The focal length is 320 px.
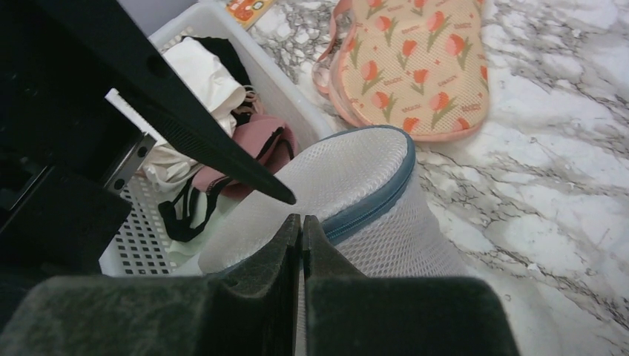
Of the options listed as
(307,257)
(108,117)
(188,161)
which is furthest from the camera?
(188,161)

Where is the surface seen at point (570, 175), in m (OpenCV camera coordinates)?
(0.250, -0.005, 0.313)

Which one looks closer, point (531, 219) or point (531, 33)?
point (531, 219)

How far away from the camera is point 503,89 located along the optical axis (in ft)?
1.22

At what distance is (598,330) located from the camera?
0.26 metres

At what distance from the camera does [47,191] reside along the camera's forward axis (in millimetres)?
125

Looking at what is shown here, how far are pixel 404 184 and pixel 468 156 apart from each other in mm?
208

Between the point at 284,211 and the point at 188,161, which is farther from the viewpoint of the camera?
the point at 188,161

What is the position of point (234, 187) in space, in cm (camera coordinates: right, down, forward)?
(-9.3, 0.8, 36.3)

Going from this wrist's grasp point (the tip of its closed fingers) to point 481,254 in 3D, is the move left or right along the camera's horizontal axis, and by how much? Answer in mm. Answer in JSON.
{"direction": "right", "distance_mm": 166}

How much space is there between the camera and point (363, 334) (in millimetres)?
31

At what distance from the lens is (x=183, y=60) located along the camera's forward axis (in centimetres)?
42.0

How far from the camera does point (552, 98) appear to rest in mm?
348

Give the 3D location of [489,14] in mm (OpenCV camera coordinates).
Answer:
(226, -217, 417)

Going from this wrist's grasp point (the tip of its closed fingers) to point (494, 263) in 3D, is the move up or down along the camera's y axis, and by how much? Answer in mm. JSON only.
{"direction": "down", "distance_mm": 61}

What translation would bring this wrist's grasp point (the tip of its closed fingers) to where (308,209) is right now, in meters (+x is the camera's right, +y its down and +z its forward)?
(0.002, -0.002, 0.031)

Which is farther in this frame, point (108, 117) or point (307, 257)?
point (108, 117)

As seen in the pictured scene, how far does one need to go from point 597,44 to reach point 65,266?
1.685 ft

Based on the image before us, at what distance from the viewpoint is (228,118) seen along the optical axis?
1.297 ft

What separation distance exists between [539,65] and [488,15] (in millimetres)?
102

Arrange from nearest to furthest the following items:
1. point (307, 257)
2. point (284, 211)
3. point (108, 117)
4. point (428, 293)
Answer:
1. point (428, 293)
2. point (307, 257)
3. point (108, 117)
4. point (284, 211)

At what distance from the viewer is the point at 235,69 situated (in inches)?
17.15

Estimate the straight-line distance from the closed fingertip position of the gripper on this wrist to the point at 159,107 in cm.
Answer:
7.6

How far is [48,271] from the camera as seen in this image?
12.9cm

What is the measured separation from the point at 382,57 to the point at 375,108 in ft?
0.26

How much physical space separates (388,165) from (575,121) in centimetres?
27.8

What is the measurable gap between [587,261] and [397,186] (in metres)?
0.23
